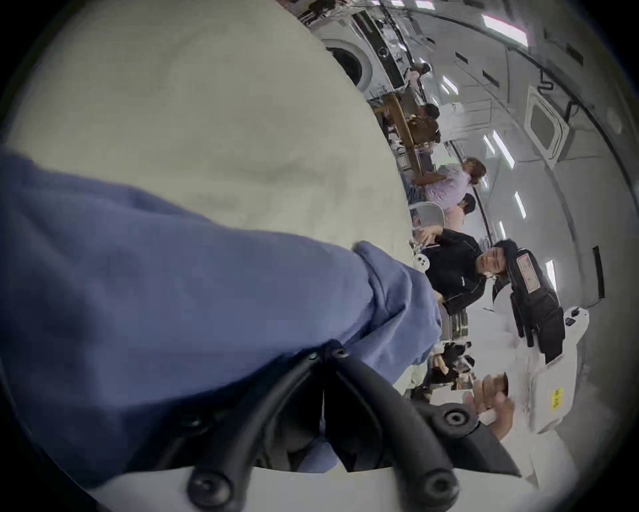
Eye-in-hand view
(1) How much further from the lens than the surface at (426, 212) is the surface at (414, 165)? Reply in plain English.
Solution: The surface at (414, 165) sits 0.242 metres further back.
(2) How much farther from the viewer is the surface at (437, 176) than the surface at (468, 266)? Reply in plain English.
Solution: Close to 0.281 metres.
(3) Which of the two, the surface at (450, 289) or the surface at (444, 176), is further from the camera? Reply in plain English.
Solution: I'd go with the surface at (444, 176).
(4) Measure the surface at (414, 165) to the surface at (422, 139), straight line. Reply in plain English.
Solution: My estimate is 0.352 metres.
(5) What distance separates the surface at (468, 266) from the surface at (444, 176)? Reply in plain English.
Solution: Best guess: 0.709 metres.
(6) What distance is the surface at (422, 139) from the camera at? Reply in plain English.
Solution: Roughly 1.158 metres from the viewpoint.
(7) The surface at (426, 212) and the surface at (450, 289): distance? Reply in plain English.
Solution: 0.602 metres or so.
